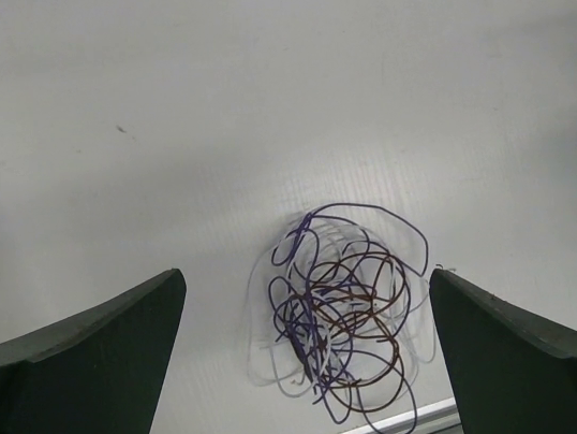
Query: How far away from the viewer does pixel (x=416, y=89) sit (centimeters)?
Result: approximately 33.3 centimeters
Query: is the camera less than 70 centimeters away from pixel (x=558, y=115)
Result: yep
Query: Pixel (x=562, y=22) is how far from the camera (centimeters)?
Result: approximately 34.5 centimeters
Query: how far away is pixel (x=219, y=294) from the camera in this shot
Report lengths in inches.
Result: approximately 12.5 inches
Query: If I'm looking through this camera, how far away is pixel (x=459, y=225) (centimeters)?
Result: approximately 33.7 centimeters
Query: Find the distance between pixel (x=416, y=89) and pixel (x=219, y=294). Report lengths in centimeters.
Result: approximately 22.4 centimeters
